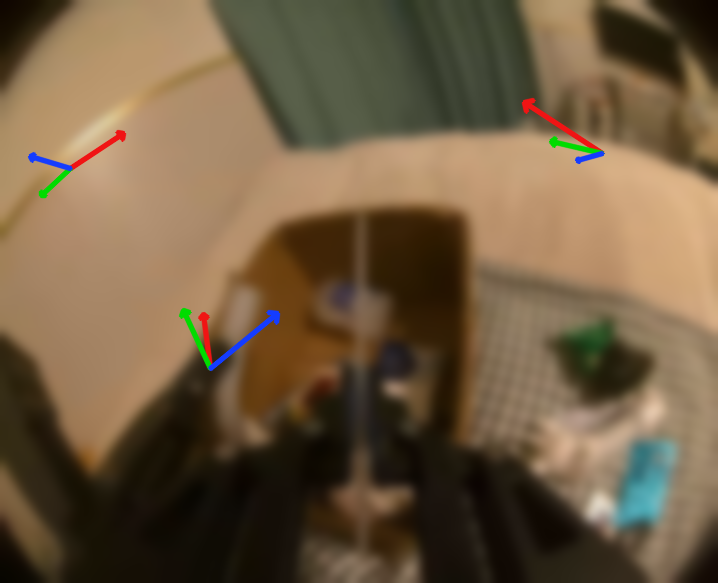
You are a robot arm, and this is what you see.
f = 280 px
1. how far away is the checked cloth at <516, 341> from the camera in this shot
27.5 centimeters
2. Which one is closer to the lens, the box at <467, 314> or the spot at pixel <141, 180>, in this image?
the box at <467, 314>
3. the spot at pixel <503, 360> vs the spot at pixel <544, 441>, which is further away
the spot at pixel <503, 360>
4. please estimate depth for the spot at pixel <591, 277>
25.9 centimeters
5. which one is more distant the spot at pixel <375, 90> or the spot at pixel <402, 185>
the spot at pixel <375, 90>
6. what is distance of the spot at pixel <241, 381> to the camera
26.9 centimeters
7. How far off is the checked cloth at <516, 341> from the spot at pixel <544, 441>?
12.5 centimeters
